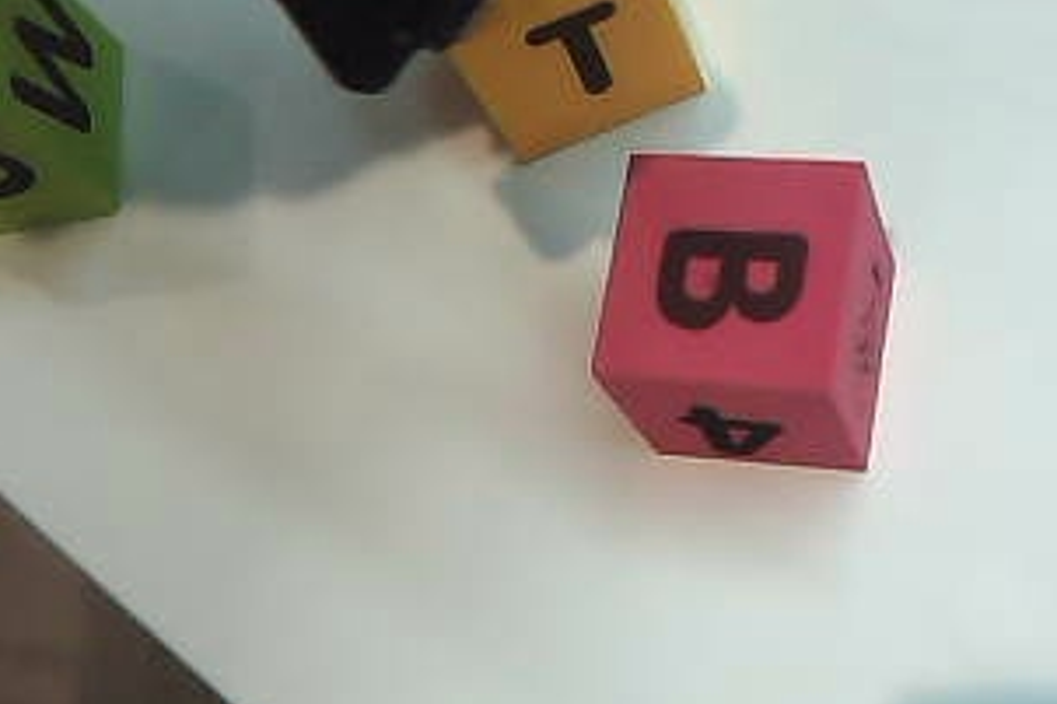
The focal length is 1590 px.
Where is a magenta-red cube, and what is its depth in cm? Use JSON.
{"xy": [750, 274], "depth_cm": 32.3}
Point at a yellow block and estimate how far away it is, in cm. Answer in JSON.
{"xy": [572, 47], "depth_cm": 36.6}
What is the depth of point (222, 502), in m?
0.39
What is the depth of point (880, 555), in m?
0.35
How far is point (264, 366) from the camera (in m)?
0.40
